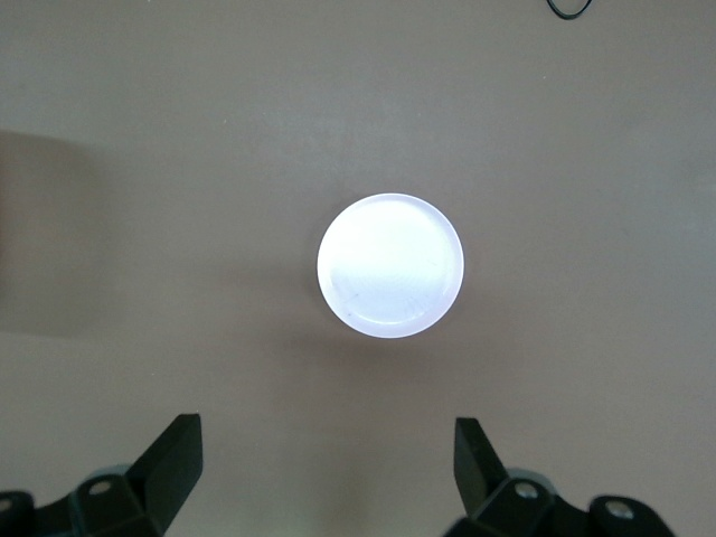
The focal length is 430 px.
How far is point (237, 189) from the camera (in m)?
0.544
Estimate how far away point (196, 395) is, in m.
0.588
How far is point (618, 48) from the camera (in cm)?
51.7
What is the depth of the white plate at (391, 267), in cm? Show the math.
Real size ≈ 18.4 cm
Edge pixels: (317, 266), (463, 266)
Size in pixels = 463 - 317 = 146 px
Distance = focal length * real size / size in pixels = 430 * 18.4 / 146 = 54.2 cm
